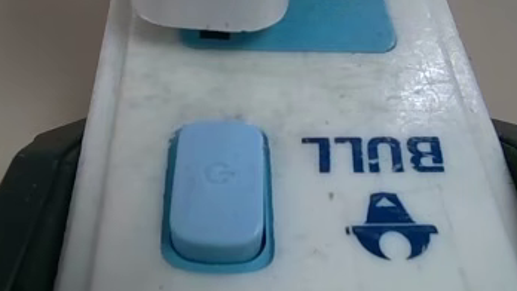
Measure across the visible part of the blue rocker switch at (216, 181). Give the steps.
Physical size ≈ 1.8 cm
Opposite edges: (216, 121), (216, 265)
Size in the image = 265 - 121 = 144 px
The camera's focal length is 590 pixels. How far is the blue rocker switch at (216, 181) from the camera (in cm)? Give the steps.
Distance = focal length * physical size / size in the image = 590 * 1.8 / 144 = 7.4 cm
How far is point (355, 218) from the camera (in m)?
0.071
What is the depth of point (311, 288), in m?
0.065
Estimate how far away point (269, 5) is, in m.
0.084
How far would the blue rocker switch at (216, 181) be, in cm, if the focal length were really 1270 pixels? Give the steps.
Distance = focal length * physical size / size in the image = 1270 * 1.8 / 144 = 15.9 cm
